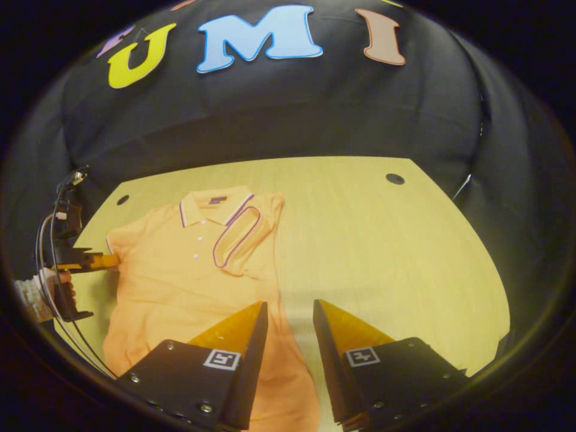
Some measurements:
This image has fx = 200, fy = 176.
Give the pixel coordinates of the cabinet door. The camera can't see the cabinet door from here.
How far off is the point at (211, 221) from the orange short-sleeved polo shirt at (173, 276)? ~15.2cm
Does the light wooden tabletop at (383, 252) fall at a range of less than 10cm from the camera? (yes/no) no
